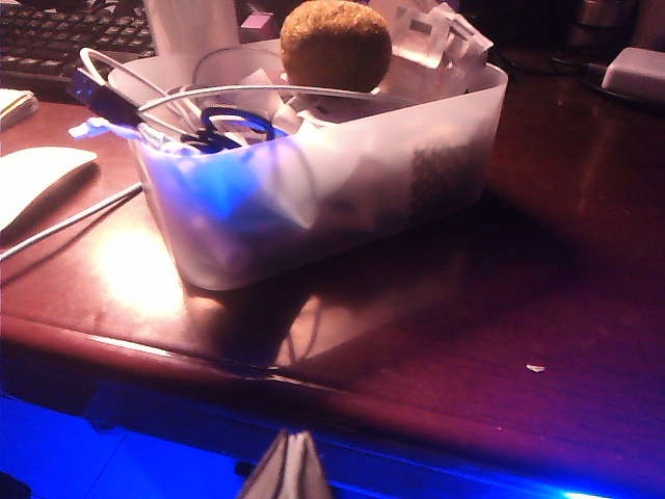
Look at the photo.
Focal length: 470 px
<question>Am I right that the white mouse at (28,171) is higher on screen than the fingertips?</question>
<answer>Yes.</answer>
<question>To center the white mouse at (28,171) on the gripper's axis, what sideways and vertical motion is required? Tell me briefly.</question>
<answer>Shift 215 mm left and 34 mm down.</answer>
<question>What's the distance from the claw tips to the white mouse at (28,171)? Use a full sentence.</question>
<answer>Right now, the white mouse at (28,171) is 335 mm from the gripper tips.</answer>
